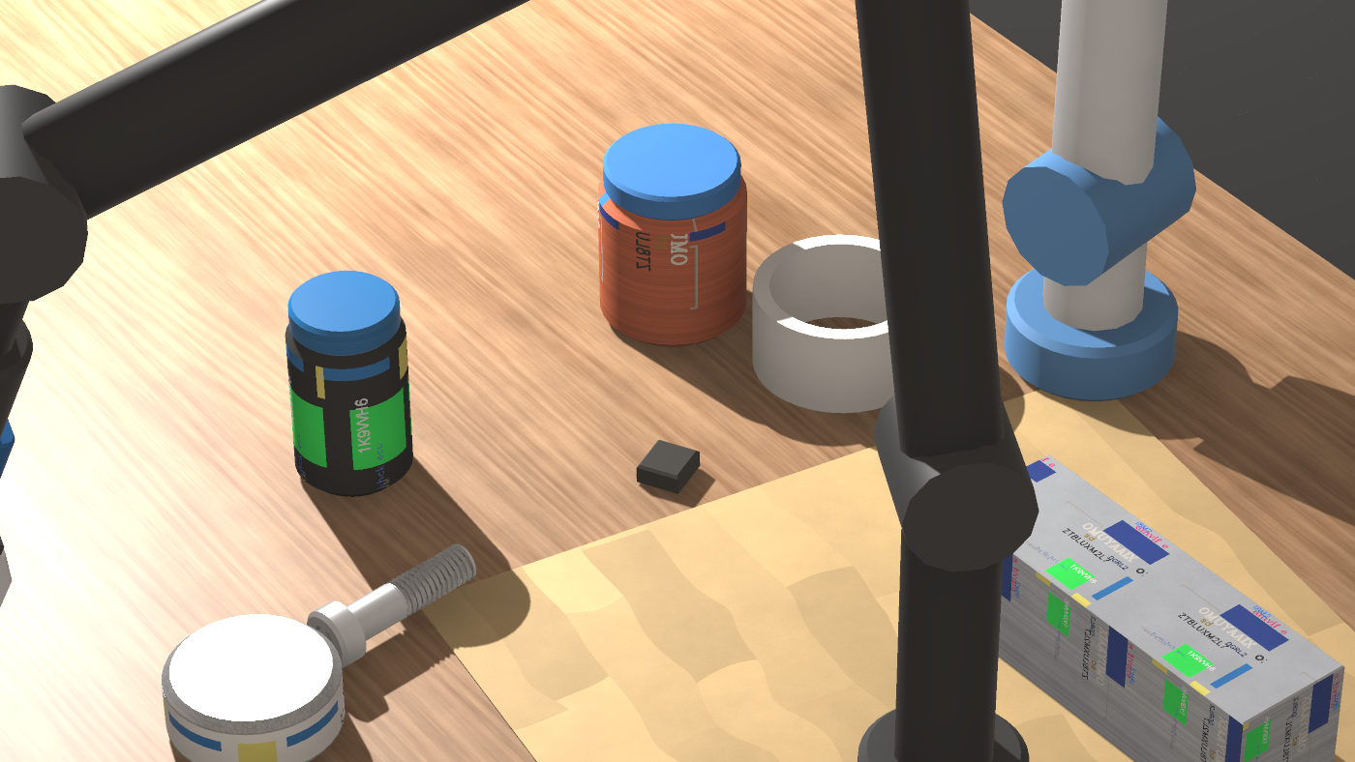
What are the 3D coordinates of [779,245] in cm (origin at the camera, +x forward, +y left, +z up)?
(235.6, -5.6, 7.5)

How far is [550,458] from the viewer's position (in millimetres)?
2206

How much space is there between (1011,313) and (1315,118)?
0.309m

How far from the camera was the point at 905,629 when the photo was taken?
1.915 meters

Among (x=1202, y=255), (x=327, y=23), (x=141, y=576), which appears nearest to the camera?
(x=327, y=23)

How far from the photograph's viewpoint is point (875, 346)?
221.2 centimetres

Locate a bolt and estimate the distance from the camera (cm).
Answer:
(391, 601), 207.9 cm

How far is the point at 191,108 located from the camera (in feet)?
5.424

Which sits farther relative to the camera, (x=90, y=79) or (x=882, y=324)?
(x=90, y=79)

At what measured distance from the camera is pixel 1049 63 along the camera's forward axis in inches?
104.92

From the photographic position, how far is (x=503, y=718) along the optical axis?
2.045 meters

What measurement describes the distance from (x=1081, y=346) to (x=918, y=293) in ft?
1.463

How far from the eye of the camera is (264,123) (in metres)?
1.665

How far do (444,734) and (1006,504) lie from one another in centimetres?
33.6

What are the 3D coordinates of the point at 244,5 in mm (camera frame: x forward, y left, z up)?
(2557, 258, 224)

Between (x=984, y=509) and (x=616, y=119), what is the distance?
66.5cm

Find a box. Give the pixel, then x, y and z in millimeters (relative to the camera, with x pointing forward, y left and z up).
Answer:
[1157,640], at (1980, -221, -120)

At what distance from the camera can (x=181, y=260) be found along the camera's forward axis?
7.705 feet

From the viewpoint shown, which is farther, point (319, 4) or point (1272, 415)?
point (1272, 415)
